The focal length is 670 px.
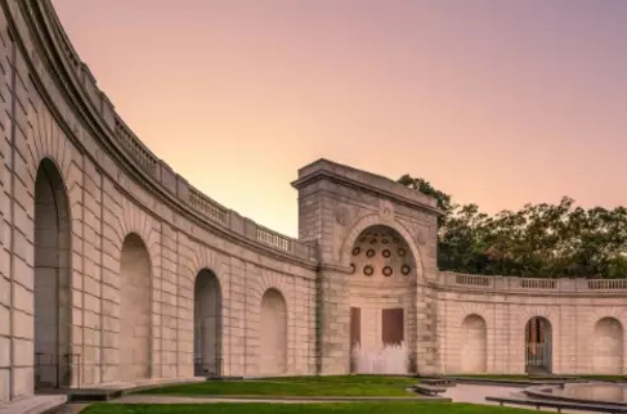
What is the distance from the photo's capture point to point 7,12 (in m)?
11.5

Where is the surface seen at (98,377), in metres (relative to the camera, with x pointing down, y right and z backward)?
(4.28, -5.32, -17.69)

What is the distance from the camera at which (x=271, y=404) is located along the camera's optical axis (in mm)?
13598

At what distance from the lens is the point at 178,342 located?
77.6 feet

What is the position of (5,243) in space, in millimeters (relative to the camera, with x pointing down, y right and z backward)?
(551, -4658, -10875)

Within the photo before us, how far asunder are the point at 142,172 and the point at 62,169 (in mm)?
5151

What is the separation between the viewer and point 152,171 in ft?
71.7

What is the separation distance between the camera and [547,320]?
43.1m

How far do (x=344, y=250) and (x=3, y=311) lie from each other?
2575 cm

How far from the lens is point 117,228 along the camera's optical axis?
1935cm

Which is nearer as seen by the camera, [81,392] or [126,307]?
[81,392]

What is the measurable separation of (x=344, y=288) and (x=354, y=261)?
3.81m

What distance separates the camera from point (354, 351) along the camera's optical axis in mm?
37822

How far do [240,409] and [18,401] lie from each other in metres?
3.45

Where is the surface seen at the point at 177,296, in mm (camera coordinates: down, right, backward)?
(3016, -4518, -23376)

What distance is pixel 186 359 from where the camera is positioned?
79.7 feet

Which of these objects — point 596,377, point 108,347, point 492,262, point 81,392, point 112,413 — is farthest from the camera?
point 492,262

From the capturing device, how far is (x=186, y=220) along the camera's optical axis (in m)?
24.3

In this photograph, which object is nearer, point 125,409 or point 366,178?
point 125,409

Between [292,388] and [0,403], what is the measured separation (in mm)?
10615

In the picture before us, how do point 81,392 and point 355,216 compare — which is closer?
point 81,392

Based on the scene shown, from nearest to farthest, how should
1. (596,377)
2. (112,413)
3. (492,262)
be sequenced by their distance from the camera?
(112,413) → (596,377) → (492,262)

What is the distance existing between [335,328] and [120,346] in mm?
15748
